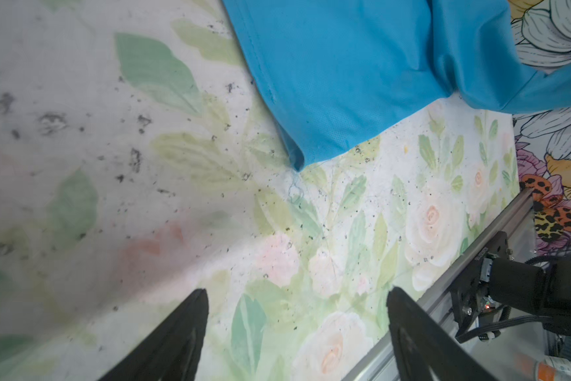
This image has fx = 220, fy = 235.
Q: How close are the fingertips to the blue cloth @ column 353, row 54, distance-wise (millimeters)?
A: Approx. 207 mm.
